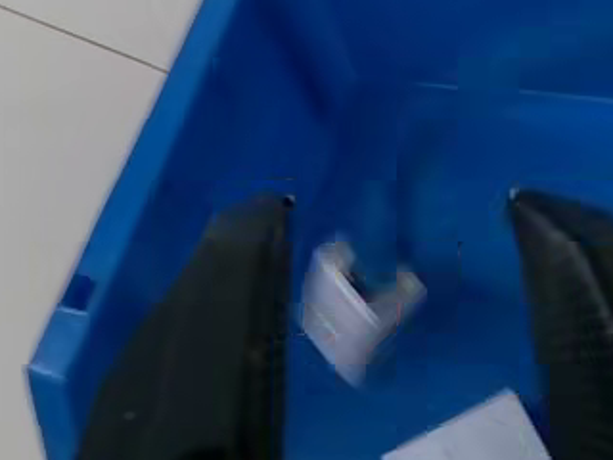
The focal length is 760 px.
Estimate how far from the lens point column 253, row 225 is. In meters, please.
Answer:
Roughly 0.083 m
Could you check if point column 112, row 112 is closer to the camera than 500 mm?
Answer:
Yes
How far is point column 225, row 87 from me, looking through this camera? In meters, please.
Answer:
Roughly 0.189 m
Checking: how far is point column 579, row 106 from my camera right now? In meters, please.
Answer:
Roughly 0.216 m
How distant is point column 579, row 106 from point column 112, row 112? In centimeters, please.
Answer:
Roughly 17.1 cm
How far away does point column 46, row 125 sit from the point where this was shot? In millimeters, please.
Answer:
Roughly 298 mm
